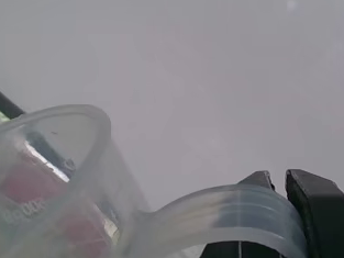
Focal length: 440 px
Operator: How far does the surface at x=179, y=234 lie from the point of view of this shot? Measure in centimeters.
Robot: 7.2
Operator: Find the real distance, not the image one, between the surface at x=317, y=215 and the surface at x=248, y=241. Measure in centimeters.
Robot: 1.3
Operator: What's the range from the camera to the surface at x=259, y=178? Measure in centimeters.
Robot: 9.1
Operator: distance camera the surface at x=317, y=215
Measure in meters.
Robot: 0.069
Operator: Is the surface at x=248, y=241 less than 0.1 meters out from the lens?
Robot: Yes.
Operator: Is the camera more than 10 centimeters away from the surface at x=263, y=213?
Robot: No.
